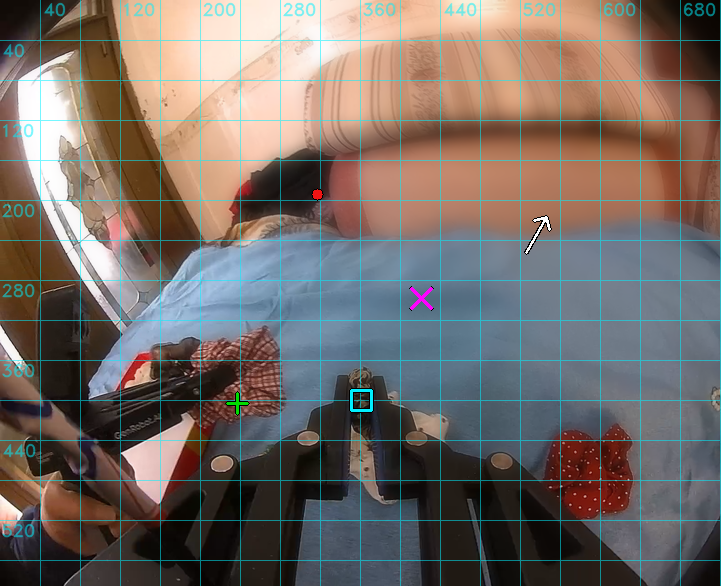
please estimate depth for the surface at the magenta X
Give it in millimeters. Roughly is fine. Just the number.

329

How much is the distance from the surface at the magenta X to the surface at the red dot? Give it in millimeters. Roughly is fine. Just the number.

461

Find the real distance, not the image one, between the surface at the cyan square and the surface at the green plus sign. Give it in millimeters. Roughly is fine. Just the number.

114

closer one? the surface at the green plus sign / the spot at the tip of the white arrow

surface at the green plus sign

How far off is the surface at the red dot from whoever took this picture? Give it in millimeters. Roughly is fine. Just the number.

665

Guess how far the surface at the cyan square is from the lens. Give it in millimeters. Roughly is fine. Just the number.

113

